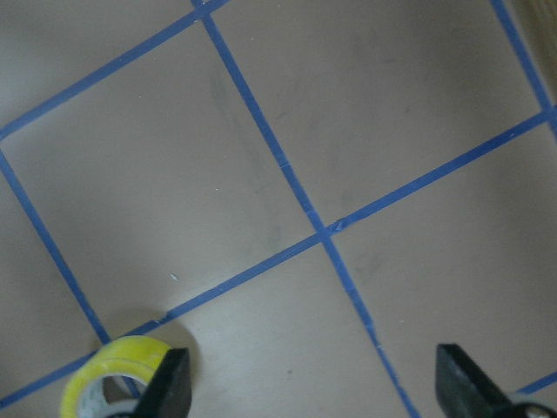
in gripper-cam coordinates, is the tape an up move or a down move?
down

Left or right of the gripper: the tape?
left

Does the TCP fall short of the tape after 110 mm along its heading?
Yep

